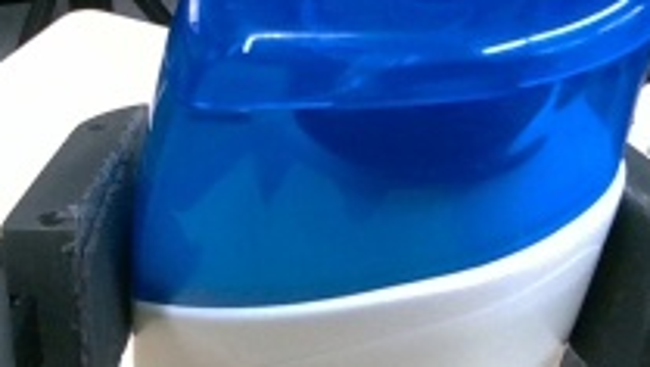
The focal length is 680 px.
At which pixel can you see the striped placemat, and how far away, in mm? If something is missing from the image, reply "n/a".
n/a
distance from the spot at column 13, row 101 to the spot at column 399, row 241? Report lengths in mm.
496
